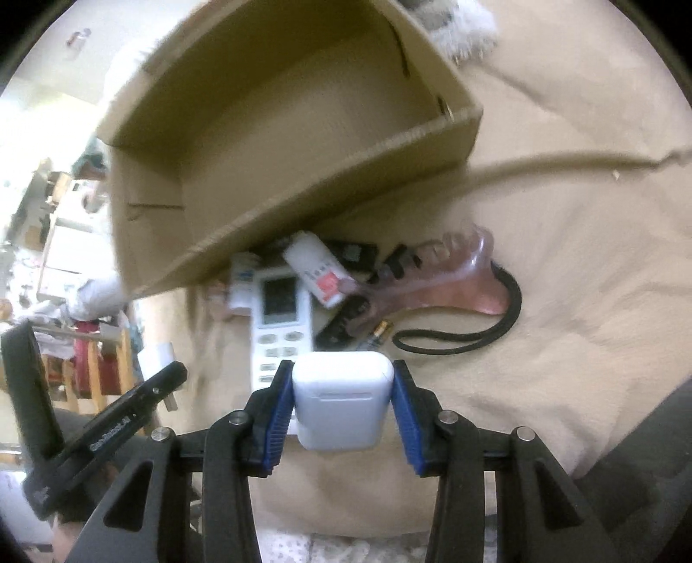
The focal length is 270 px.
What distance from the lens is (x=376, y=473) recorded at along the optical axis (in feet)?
0.494

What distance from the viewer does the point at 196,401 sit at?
0.242 m

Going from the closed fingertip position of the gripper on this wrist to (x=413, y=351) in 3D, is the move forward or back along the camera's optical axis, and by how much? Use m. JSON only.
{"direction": "forward", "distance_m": 0.022}

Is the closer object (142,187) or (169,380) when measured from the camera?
(169,380)

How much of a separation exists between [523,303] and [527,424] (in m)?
0.071

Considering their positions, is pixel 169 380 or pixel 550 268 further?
pixel 169 380

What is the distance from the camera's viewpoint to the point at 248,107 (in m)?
0.215

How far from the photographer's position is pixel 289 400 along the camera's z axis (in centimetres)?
9.9

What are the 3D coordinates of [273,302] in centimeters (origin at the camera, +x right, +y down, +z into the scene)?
(-4.7, 0.2, 17.7)

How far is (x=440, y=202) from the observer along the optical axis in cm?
15.9

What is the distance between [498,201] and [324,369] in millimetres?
145

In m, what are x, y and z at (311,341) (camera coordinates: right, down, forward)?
(-0.021, 0.026, 0.165)

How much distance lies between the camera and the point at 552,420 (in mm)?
108

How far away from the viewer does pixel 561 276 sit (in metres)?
0.118

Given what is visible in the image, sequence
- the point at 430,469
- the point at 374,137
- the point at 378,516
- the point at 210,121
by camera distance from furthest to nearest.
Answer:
the point at 210,121, the point at 374,137, the point at 378,516, the point at 430,469

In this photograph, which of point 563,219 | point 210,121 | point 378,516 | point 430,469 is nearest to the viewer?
point 430,469

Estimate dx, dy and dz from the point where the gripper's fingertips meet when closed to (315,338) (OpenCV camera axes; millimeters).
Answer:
(-20, -12, 42)

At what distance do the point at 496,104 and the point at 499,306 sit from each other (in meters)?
0.165

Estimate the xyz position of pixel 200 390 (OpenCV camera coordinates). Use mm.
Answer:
(-150, 95, 239)

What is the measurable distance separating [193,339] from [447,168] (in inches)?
11.20

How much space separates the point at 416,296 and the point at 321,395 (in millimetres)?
87

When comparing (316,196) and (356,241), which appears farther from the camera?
(356,241)

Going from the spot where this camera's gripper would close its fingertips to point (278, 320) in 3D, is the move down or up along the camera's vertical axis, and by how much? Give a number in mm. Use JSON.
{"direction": "up", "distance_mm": 23}

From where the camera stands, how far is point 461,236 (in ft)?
0.494

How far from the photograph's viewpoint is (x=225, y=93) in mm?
194

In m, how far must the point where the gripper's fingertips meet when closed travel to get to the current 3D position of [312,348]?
0.043

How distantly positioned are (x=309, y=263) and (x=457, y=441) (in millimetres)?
132
